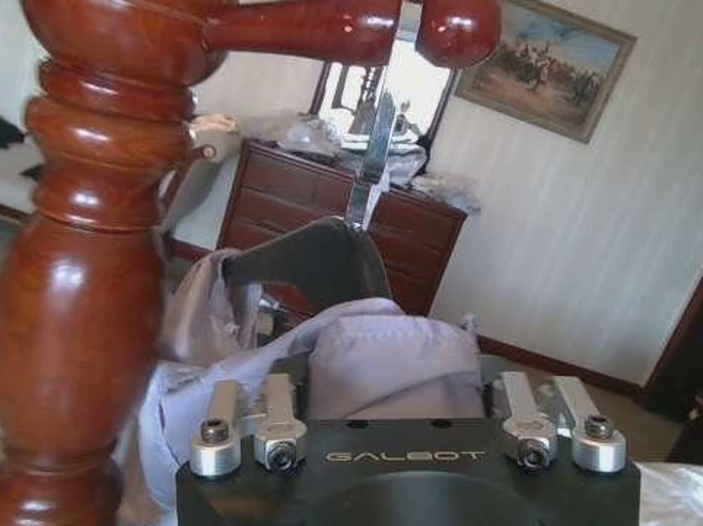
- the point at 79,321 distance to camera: 25.5 centimeters
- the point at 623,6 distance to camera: 299.8 centimeters
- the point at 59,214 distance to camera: 24.9 centimeters
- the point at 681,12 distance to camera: 299.5 centimeters
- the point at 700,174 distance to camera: 325.8 centimeters
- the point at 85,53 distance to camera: 22.2 centimeters
